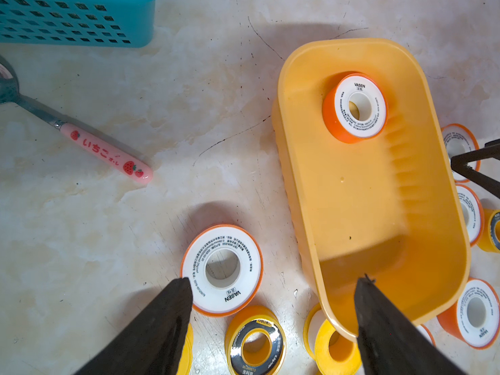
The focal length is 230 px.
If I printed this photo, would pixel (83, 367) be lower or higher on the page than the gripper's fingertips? Lower
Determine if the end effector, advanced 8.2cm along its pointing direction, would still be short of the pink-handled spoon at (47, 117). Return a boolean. True
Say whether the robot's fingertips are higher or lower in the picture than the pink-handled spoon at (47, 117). Lower
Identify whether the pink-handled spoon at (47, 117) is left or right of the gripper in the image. left
